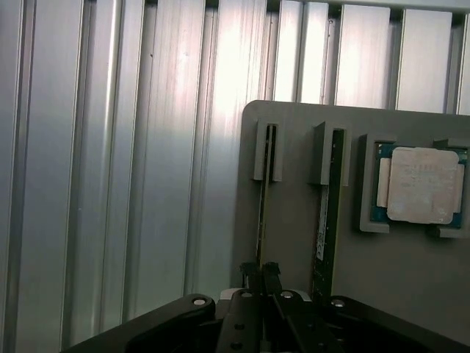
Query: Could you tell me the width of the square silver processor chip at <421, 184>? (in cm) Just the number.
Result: 4.1
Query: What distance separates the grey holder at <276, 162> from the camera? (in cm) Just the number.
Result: 16.6
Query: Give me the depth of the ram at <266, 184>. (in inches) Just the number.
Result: 6.8
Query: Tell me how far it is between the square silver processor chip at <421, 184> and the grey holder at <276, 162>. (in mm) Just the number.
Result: 86
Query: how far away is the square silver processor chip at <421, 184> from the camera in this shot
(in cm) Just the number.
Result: 16.6
